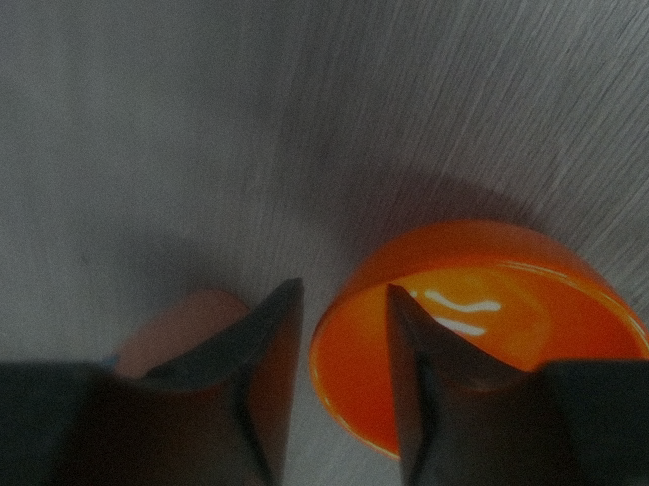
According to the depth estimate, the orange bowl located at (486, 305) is 19 centimetres from the camera.
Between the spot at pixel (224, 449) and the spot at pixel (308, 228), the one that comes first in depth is the spot at pixel (224, 449).
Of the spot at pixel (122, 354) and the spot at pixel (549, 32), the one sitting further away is the spot at pixel (122, 354).
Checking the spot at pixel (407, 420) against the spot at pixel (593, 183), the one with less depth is the spot at pixel (407, 420).
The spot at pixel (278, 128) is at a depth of 17 centimetres.
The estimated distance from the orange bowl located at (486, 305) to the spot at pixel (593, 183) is 7 centimetres.
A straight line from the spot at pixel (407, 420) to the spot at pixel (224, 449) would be 5 centimetres long.
